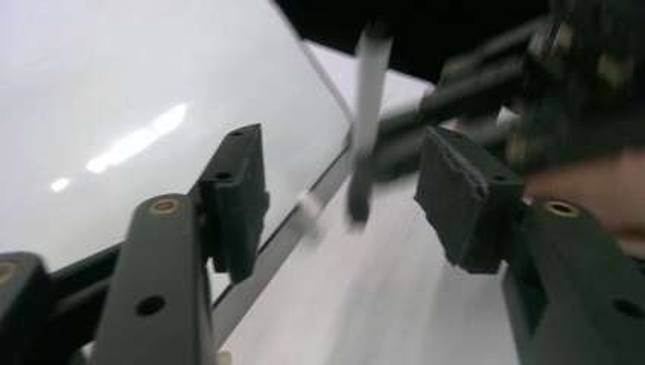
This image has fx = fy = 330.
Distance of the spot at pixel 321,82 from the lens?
about 0.303 metres
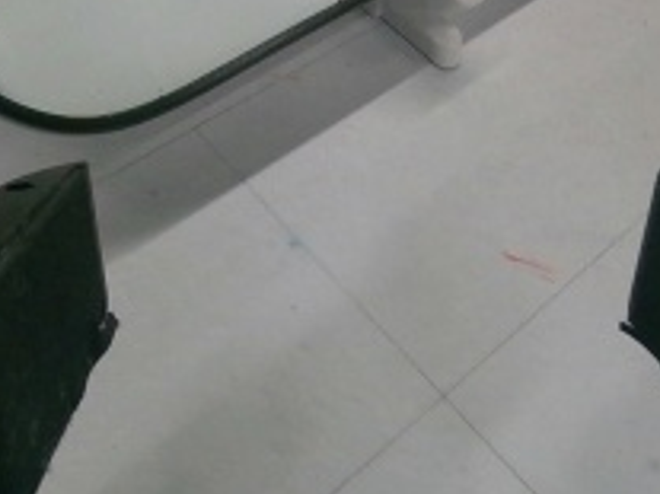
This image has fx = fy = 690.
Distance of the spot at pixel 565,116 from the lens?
about 0.198 metres
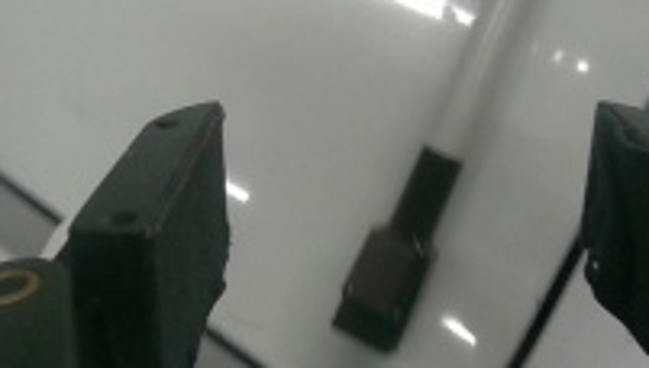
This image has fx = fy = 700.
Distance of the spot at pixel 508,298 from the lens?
about 0.155 metres
